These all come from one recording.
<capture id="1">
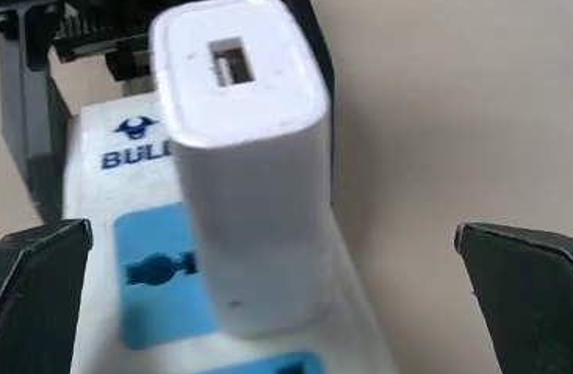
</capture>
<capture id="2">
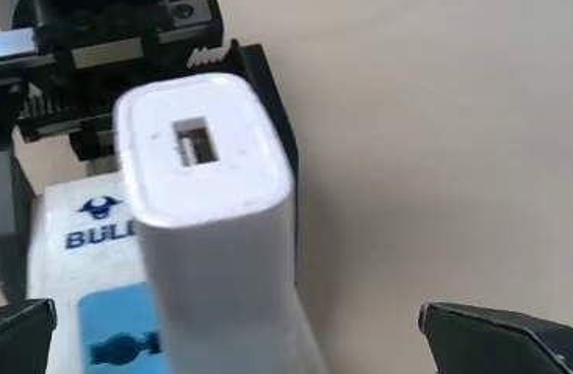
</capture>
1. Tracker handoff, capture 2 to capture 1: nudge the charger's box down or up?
up
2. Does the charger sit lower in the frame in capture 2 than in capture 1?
yes
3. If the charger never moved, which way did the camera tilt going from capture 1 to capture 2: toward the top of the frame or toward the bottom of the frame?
toward the top of the frame
